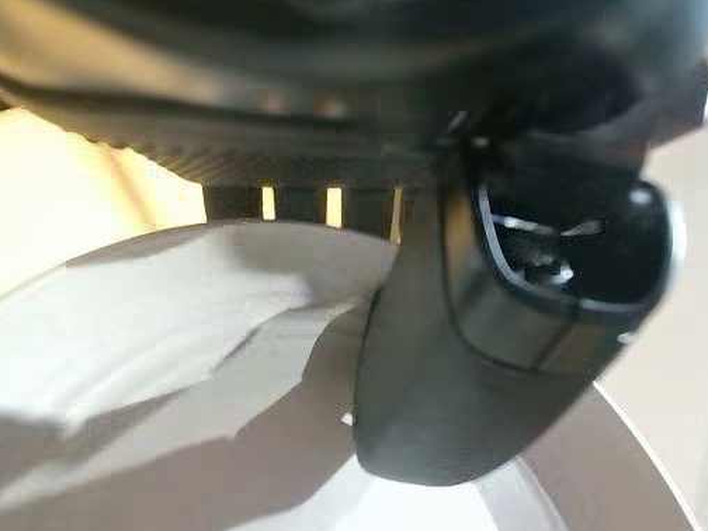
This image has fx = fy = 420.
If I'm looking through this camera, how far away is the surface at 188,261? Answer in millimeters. In this image, the depth of the surface at 188,261 is roughly 97 mm.
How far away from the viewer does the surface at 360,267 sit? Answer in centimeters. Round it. The distance between the lens and the surface at 360,267 is 10 cm.
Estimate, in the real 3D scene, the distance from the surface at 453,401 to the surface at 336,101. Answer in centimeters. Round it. Going straight from the surface at 453,401 to the surface at 336,101 covers 5 cm.
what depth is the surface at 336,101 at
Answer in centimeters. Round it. Seen from the camera, the surface at 336,101 lies at a depth of 6 cm.
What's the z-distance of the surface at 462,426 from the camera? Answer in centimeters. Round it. The distance between the lens and the surface at 462,426 is 7 cm.
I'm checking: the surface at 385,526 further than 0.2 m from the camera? no
